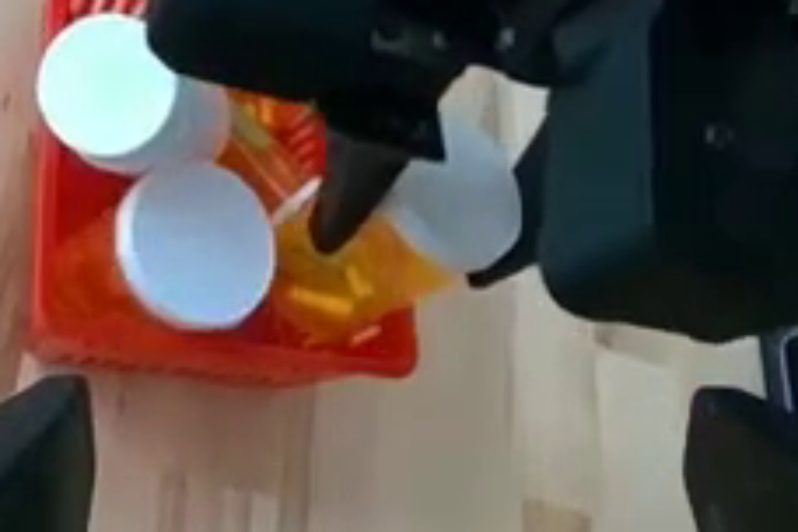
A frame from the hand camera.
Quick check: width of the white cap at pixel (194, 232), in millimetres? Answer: around 42 millimetres
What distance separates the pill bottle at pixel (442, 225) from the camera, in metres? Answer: around 0.28 metres
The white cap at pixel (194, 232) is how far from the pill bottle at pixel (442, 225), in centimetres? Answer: around 7 centimetres
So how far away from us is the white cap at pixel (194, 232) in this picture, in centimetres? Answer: around 30 centimetres
